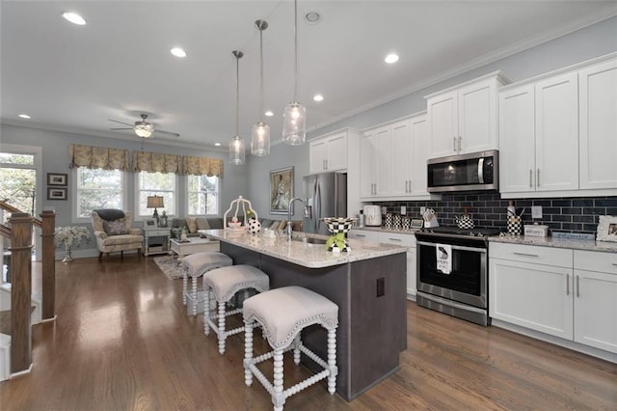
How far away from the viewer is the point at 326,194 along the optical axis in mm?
4285

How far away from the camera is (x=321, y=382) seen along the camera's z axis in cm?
184

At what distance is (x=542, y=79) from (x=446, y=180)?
122 cm

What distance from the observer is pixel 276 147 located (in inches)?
283

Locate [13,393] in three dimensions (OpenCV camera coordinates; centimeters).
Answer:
(-186, 118, 174)

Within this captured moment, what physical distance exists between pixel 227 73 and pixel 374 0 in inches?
81.6

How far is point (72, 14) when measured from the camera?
247 centimetres

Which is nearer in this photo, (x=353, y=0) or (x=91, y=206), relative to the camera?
(x=353, y=0)

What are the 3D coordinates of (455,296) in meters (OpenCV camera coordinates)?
(1.54, 0.95, 2.88)

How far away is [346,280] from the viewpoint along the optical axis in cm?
171

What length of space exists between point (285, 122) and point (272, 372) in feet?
6.56

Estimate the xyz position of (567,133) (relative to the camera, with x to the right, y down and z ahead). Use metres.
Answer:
(2.27, -0.63, 2.42)

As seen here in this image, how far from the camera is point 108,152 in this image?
6391 mm

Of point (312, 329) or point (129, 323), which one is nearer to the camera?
point (312, 329)

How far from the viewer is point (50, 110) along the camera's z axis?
4934 millimetres

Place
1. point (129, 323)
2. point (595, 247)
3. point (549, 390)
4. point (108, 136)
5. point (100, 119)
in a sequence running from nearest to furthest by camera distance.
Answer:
point (549, 390), point (595, 247), point (129, 323), point (100, 119), point (108, 136)

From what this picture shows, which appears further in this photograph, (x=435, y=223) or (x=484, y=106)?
(x=435, y=223)

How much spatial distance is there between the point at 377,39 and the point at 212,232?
8.78ft

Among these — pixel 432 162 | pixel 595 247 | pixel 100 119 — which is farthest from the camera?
pixel 100 119

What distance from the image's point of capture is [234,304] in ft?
10.3

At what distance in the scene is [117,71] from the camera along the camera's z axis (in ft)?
11.5

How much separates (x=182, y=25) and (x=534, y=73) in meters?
3.52

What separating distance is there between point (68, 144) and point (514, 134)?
8.06m
